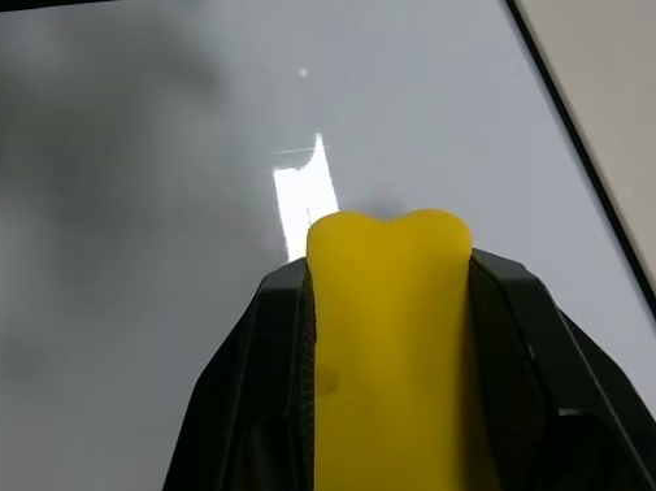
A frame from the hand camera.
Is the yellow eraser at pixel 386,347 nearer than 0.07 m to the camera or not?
no
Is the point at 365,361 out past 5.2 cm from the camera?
yes
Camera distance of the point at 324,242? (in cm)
roughly 9.7 cm
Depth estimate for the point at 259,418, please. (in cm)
roughly 6.2 cm
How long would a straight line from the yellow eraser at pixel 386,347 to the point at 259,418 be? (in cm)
roughly 3.1 cm
